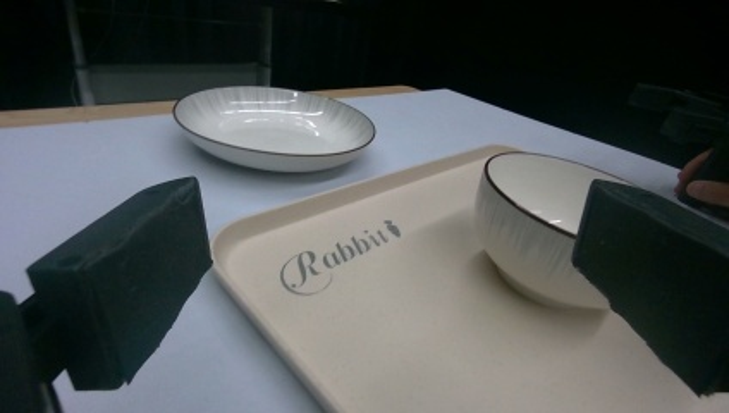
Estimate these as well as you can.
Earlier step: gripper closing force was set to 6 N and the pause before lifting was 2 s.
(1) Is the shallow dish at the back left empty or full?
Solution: Empty
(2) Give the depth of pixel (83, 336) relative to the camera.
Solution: 2.1 inches.
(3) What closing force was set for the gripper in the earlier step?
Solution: 6 N
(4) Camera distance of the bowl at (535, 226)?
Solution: 7.1 inches.
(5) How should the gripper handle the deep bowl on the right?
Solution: Grip the rim gently and keep it level
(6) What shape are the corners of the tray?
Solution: Rounded
